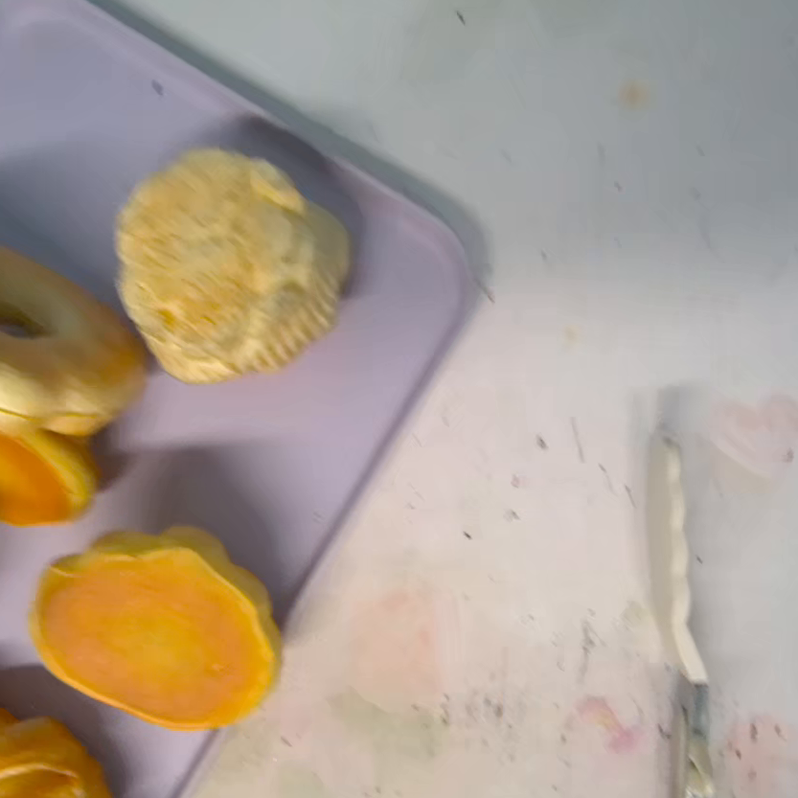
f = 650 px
nearer the camera? the lavender tray at (69, 104) or the round speckled bun at (229, 248)
Depth-wise, of the lavender tray at (69, 104) and the round speckled bun at (229, 248), the nearer is the round speckled bun.
Would a ruler show the round speckled bun at (229, 248) as wider than 3 cm?
Yes
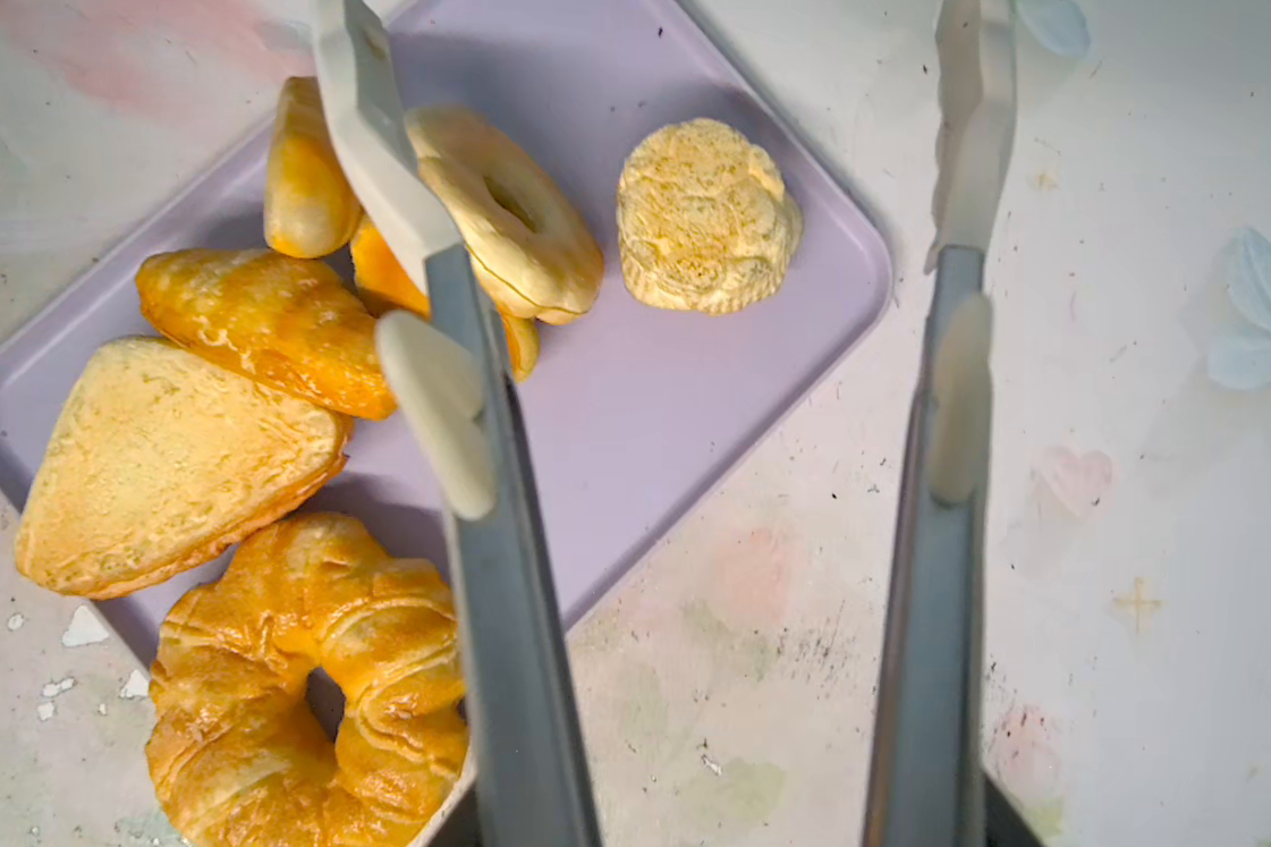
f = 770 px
nearer the camera? the glossy orange toy pastry at (286, 802) or the lavender tray at (543, 32)
Depth-wise, of the glossy orange toy pastry at (286, 802) and the lavender tray at (543, 32), the nearer is the glossy orange toy pastry.
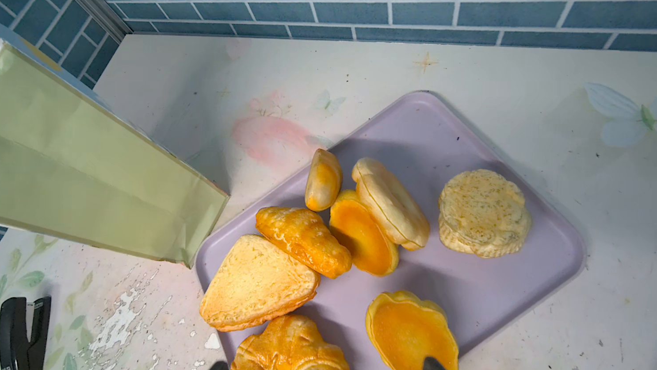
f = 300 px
nearer the camera? the lavender tray at (414, 136) or the pale round bun at (381, 194)
Depth-wise, of the lavender tray at (414, 136) and the pale round bun at (381, 194), the nearer is the pale round bun.
